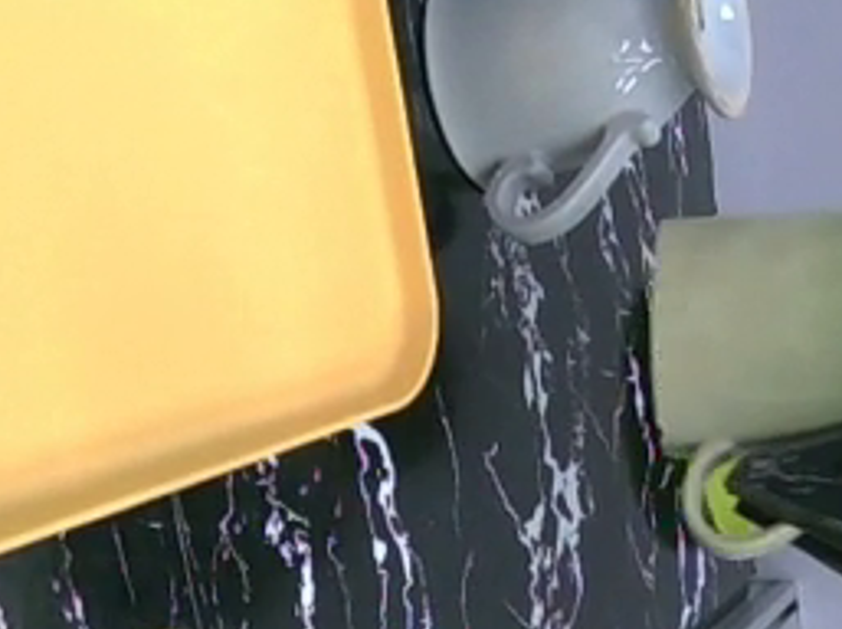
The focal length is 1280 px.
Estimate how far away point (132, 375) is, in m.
0.309
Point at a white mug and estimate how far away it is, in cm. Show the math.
Position in the image: (565, 54)
Edges: (438, 111), (752, 61)
Apparent size = √((752 − 438)² + (111 − 61)²) = 318 px
Real size ≈ 11.3 cm
Depth = focal length × real size / apparent size = 1280 × 11.3 / 318 = 45.5 cm
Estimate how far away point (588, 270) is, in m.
0.563
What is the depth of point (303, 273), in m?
0.371
